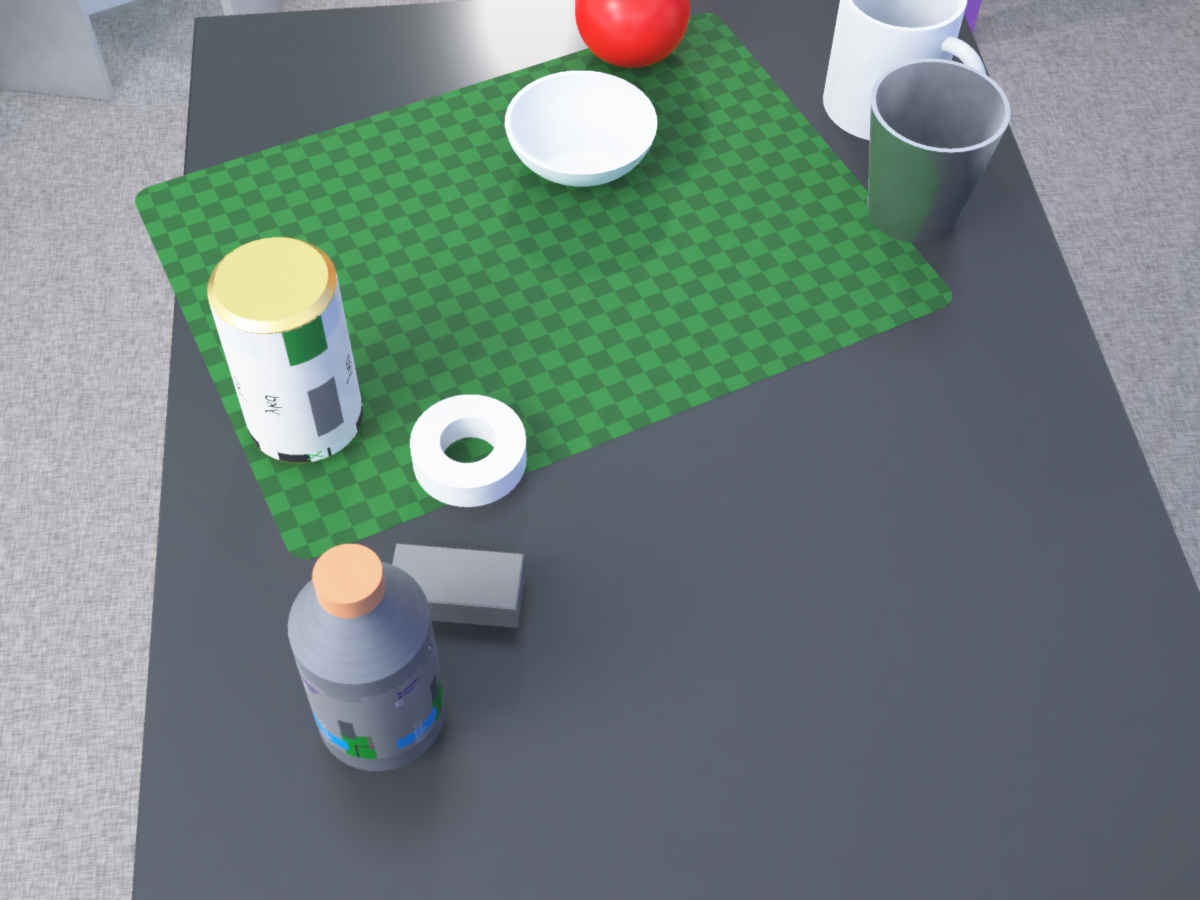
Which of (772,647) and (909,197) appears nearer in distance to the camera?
(772,647)

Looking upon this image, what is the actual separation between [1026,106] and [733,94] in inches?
52.75

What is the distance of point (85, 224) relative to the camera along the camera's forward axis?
6.689 feet

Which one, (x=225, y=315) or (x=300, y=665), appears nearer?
(x=300, y=665)

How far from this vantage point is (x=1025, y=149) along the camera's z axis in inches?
84.77

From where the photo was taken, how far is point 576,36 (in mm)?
1053

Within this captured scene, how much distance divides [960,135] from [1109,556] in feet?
0.961

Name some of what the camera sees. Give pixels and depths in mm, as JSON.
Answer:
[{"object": "bowl", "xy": [581, 127], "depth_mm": 990}, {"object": "cup", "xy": [937, 117], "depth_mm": 931}]

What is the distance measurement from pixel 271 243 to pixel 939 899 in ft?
1.532

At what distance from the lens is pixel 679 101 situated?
3.323 ft

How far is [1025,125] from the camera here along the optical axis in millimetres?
2183

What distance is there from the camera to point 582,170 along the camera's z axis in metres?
0.966

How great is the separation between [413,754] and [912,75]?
51.4 centimetres

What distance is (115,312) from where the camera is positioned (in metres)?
1.946

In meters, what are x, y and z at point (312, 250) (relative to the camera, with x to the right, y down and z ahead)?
(-0.150, -0.104, 0.761)

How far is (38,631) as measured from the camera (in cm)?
166.6

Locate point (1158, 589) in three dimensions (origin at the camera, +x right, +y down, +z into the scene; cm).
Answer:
(30.2, 7.5, 79.0)

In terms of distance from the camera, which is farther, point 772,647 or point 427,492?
point 427,492
